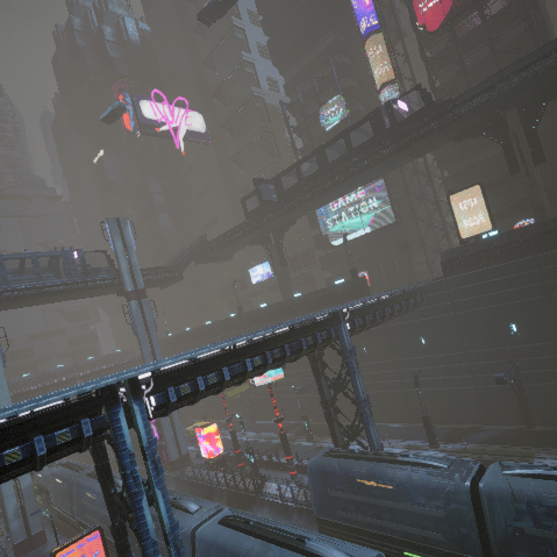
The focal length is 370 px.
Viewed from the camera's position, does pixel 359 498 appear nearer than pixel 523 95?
Yes

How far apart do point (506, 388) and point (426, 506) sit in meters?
16.9

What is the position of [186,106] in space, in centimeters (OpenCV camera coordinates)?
(-1652, -3011, 6746)

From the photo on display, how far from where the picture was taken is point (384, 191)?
44252 millimetres

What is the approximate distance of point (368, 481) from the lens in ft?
54.2

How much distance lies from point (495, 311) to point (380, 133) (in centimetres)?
1718

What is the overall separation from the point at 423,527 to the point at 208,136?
67.6m

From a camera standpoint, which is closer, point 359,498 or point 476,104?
point 359,498

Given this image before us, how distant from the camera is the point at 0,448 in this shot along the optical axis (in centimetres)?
975

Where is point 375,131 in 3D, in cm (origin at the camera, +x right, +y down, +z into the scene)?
(812, -1238, 3387)

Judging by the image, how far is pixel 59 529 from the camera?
29.9 m

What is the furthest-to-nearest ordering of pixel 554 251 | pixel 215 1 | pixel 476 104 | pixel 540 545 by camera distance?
pixel 215 1, pixel 476 104, pixel 554 251, pixel 540 545

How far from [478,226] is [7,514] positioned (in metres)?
49.0

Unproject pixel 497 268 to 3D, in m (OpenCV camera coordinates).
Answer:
(15.63, -0.59, 28.32)

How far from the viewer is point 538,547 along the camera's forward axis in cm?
1444

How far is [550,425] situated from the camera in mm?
27265

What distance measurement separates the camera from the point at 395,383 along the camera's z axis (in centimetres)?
3423

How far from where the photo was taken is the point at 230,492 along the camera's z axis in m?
28.5

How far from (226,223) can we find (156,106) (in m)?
22.1

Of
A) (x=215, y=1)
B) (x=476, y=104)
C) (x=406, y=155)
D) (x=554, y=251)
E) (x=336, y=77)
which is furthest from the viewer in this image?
(x=336, y=77)

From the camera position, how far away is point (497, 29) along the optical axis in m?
37.3

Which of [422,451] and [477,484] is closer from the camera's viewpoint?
[477,484]

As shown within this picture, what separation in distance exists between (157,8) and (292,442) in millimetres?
82941
